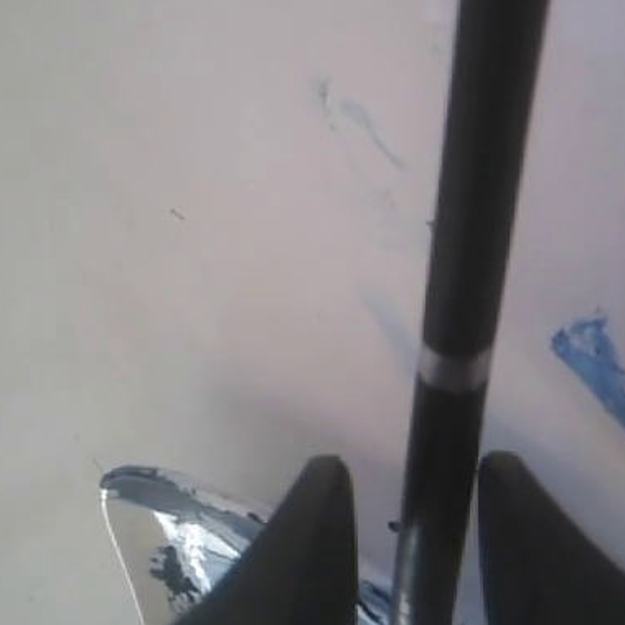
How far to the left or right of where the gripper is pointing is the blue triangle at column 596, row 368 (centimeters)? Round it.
3 centimeters right.
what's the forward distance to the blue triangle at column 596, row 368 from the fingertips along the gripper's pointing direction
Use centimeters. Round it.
2 centimeters.
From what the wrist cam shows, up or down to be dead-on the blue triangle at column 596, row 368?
Up.
